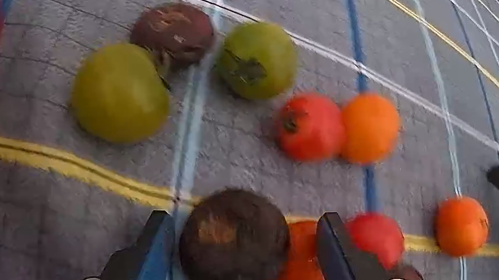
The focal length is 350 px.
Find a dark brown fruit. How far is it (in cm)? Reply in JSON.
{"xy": [234, 241], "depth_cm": 10.6}
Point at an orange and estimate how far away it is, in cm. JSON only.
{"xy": [371, 128], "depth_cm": 16.2}
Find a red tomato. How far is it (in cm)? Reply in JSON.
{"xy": [375, 238], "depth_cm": 14.1}
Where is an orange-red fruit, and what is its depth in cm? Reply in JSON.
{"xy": [299, 275], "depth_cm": 11.4}
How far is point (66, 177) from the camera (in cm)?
11.6
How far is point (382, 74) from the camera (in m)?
0.230
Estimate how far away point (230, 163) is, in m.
0.150
